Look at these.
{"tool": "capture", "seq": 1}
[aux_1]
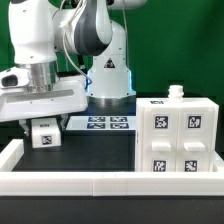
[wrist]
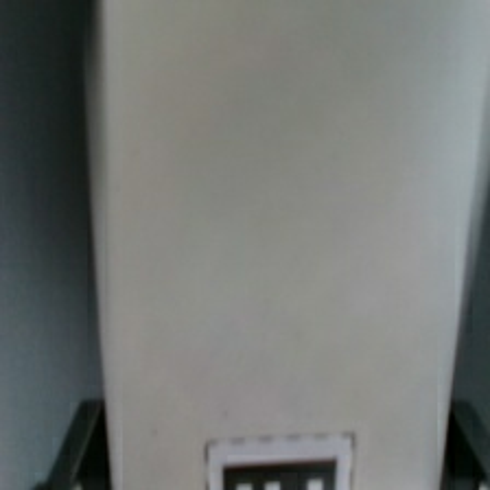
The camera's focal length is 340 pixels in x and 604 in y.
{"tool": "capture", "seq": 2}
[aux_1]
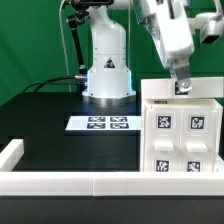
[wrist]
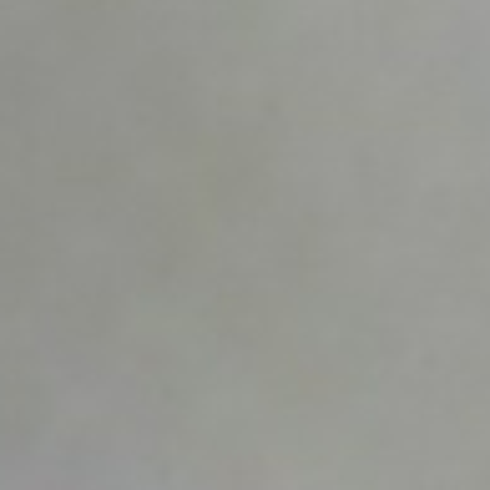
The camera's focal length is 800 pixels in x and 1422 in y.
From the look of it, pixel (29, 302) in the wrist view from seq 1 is 8.6 cm from the camera.
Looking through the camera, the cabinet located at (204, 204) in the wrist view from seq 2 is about 5.7 cm away.
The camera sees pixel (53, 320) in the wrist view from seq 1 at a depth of 8.8 cm.
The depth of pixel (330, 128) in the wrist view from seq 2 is 5.7 cm.
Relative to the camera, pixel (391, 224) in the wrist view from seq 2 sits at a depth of 5.8 cm.
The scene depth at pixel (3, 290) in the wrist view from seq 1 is 8.5 cm.
